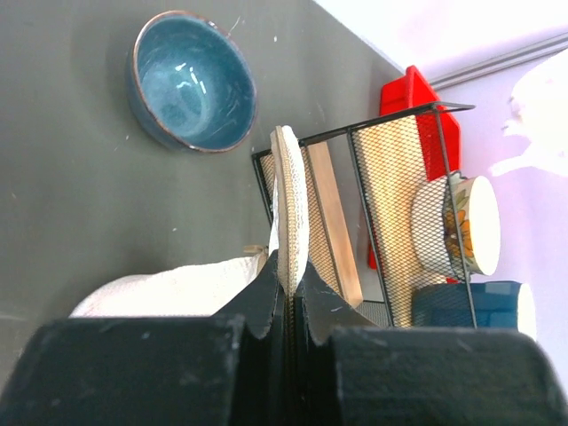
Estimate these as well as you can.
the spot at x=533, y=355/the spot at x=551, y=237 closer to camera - The spot at x=533, y=355
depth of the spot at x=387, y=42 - 786 mm
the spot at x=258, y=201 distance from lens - 475 mm
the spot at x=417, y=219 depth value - 420 mm
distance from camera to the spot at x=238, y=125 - 393 mm
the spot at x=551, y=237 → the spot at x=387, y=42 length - 573 mm
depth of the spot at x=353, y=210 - 642 mm
